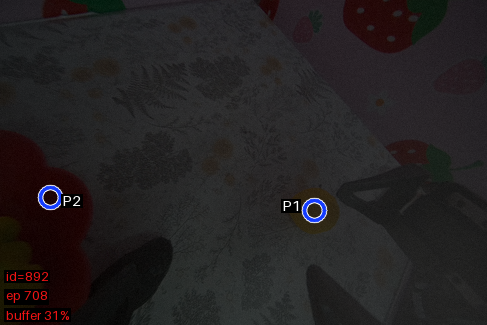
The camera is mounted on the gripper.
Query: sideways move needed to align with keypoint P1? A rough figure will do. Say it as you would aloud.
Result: right by one hundred thirty-seven millimetres
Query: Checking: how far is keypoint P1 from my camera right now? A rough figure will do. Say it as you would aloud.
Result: two hundred seventy millimetres
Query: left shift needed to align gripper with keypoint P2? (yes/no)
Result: yes
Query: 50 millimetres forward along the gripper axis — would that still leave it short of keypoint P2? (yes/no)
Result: yes
